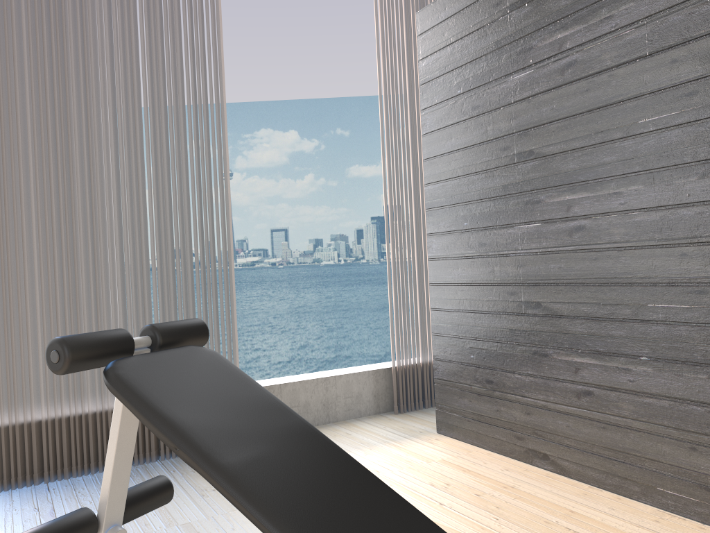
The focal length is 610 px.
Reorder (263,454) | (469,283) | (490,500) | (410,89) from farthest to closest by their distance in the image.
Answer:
(410,89)
(469,283)
(490,500)
(263,454)

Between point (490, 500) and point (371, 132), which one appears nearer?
point (490, 500)

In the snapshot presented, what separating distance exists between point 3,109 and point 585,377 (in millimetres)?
2613

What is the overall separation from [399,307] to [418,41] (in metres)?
1.46

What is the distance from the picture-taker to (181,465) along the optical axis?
281cm

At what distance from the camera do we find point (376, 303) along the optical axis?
3233cm

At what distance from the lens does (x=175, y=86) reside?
299cm

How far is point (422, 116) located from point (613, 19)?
113 cm

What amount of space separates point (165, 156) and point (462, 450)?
196 centimetres

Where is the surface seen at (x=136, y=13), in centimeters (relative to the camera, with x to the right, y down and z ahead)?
(-104, -120, 292)

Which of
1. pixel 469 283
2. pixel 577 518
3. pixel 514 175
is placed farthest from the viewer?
pixel 469 283

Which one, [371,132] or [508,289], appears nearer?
[508,289]

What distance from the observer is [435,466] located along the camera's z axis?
2.62 m

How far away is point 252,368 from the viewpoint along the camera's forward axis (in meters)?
32.3

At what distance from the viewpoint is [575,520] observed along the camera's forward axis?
6.61 feet

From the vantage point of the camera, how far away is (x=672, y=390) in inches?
79.3

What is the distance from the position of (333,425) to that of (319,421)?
8cm

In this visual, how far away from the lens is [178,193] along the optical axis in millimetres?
2967

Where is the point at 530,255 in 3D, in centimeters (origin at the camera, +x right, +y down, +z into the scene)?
(72, -5, 253)

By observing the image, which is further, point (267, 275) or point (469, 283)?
point (267, 275)

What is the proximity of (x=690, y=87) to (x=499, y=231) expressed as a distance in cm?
96

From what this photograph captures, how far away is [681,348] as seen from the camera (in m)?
1.98

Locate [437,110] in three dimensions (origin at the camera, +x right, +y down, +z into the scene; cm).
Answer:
(40, -76, 302)
